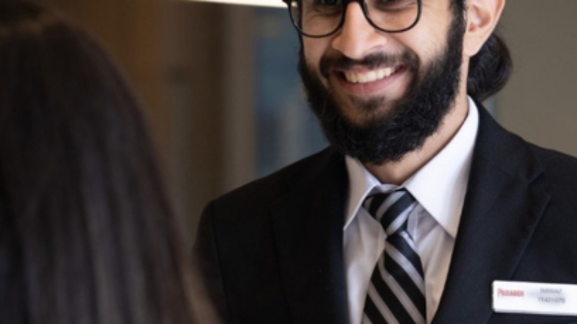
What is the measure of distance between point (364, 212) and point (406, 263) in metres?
0.16

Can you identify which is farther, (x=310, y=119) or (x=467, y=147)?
(x=310, y=119)

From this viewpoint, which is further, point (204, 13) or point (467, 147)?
point (204, 13)

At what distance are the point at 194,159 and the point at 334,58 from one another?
1571mm

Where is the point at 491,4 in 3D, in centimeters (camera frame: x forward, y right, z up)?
(238, 41, 31)

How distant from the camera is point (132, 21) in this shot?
367cm

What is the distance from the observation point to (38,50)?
111 cm

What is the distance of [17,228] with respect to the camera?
109cm

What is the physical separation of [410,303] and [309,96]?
457mm

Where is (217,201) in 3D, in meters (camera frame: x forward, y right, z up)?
(2.46, -0.15, -0.08)

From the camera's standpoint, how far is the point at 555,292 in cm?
206

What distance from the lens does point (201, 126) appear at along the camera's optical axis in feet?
12.1

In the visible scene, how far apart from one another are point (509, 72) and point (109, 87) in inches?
62.0

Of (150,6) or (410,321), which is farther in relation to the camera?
(150,6)

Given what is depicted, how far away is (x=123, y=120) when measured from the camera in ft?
3.72

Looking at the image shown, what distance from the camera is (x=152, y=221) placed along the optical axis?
1.14 metres

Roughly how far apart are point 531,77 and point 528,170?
1.37 metres

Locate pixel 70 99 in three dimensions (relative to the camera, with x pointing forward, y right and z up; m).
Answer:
(1.11, -0.20, 0.06)

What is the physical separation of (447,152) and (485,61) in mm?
383

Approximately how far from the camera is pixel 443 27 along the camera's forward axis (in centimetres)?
224

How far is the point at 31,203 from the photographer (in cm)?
108
